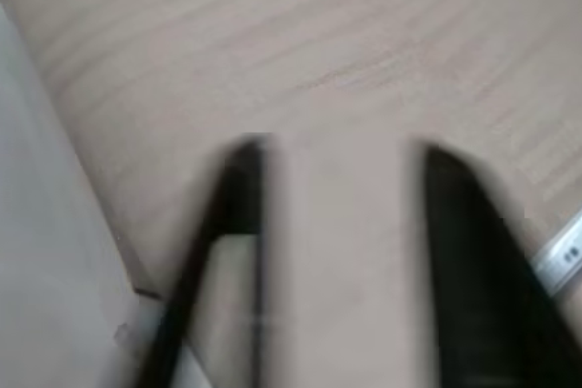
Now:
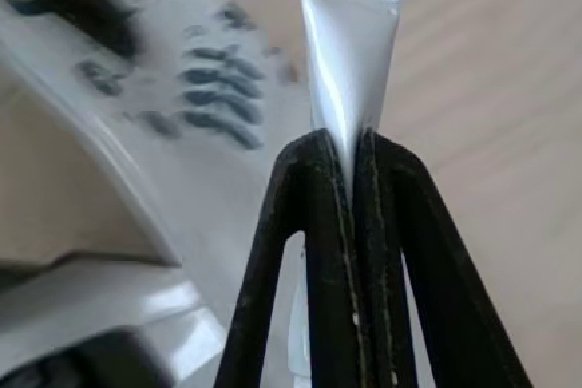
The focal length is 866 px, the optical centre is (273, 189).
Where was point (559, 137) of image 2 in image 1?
[415, 65]
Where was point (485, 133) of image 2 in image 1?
[347, 59]
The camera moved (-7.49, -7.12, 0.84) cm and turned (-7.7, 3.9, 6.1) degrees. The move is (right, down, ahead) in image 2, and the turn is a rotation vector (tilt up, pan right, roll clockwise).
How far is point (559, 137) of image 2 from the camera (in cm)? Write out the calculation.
In image 1: (415, 65)
Lens distortion: small
Without the rotation = (415, 65) rotated by (7.7, -3.9, -6.1) degrees = (338, -67)
Parallax in x = 338 − 559 = -221 px
Pixels from centre = 338 − 273 = 65 px
Depth = (focal length × move right − pixels from centre × move ahead) / parallax = (866 × (-7.49) − 65 × 0.84) / (-221) = (-6486.34 − 54.6) / (-221) = -6540.94 / (-221) = 29.6 cm
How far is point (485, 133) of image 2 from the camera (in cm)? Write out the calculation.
In image 1: (347, 59)
Lens distortion: small
Without the rotation = (347, 59) rotated by (7.7, -3.9, -6.1) degrees = (268, -67)
Parallax in x = 268 − 485 = -217 px
Pixels from centre = 268 − 273 = -5 px
Depth = (focal length × move right − pixels from centre × move ahead) / parallax = (866 × (-7.49) − (-5) × 0.84) / (-217) = (-6486.34 − (-4.2)) / (-217) = -6482.14 / (-217) = 29.9 cm
